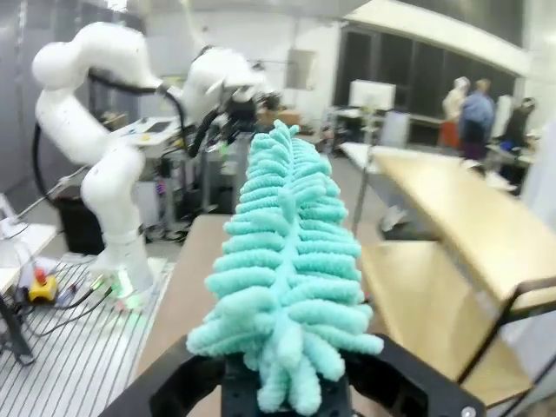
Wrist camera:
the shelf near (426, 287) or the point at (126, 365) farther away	The point at (126, 365)
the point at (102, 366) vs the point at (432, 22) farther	The point at (432, 22)
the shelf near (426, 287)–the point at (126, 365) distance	0.67 m
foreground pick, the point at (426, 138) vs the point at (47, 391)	The point at (47, 391)
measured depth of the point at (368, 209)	3.14 m
